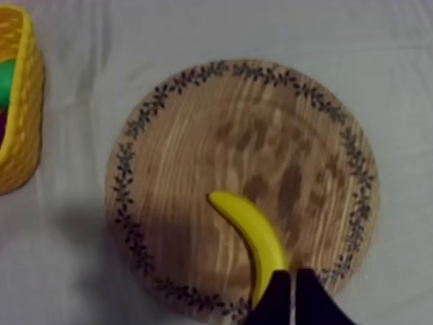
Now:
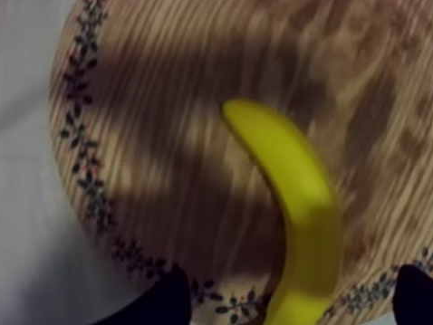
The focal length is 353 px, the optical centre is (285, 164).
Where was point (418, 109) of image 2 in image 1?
[317, 178]
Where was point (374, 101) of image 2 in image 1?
[289, 180]
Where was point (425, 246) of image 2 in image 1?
[340, 254]
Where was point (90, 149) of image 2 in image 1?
[135, 228]
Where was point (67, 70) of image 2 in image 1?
[115, 184]
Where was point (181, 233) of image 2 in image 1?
[195, 269]
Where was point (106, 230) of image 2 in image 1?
[149, 273]
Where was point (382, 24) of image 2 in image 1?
[287, 138]
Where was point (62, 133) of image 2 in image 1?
[116, 220]
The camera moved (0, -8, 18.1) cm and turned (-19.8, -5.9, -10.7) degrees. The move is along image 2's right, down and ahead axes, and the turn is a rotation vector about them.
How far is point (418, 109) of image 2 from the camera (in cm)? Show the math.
Same point in image 1: (317, 178)
Lens distortion: too large to triangulate
Depth by eye ~ 23.1 cm
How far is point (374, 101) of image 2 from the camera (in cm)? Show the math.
Same point in image 1: (289, 180)
Lens distortion: small
Corrected for the turn = (289, 180) rotated by (19.8, 5.9, 10.7) degrees = (335, 59)
Shift in y = 59 - 101 = -42 px
Pixels from centre = 59 - 164 = -105 px
Depth = (focal length * move down - pixels from centre * move ahead) / shift = (353 * (-8) - (-105) * 18.1) / (-42) = (-2824 - (-1900.5)) / (-42) = -923.5 / (-42) = 22.0 cm
